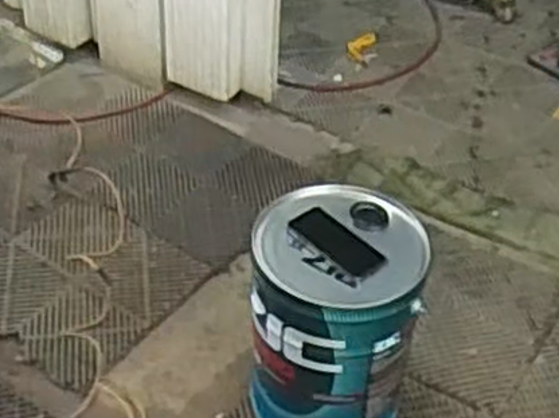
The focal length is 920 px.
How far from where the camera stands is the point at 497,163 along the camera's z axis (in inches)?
90.46

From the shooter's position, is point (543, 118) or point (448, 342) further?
point (543, 118)

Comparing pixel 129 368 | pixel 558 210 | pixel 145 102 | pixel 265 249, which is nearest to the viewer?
pixel 265 249

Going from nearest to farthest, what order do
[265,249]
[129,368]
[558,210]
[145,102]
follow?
[265,249]
[129,368]
[558,210]
[145,102]

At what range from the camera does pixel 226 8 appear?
7.186 ft

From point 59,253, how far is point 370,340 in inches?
31.46

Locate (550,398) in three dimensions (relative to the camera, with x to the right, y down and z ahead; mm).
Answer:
(513, 356, 1779)

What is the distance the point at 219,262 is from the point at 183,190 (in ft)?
0.782

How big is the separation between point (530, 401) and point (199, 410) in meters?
0.621

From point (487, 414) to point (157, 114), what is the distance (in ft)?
3.609

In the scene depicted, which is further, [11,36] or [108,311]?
[11,36]

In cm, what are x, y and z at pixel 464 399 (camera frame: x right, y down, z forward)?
(35.0, 35.8, 177.9)

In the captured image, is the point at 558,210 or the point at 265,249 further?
the point at 558,210

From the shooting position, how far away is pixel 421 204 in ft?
7.241

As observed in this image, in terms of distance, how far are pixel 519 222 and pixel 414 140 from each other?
0.372 metres

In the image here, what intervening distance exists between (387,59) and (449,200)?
62.1 cm

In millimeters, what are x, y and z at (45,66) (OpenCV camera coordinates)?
(-650, -396, 2531)

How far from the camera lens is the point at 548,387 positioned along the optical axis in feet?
5.891

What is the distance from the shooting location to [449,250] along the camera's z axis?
2.052 m

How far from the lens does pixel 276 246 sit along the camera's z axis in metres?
1.515

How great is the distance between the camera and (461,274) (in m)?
2.002

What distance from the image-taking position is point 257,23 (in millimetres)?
2209

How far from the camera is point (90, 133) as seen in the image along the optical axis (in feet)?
7.390
